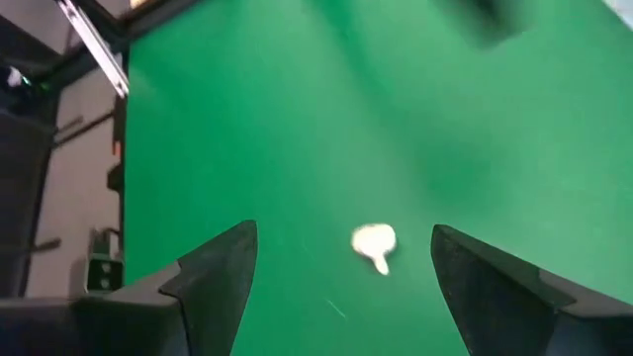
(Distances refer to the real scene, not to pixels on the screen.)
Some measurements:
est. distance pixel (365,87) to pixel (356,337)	248mm
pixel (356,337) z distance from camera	263mm
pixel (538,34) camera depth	301mm
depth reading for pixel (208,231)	356mm
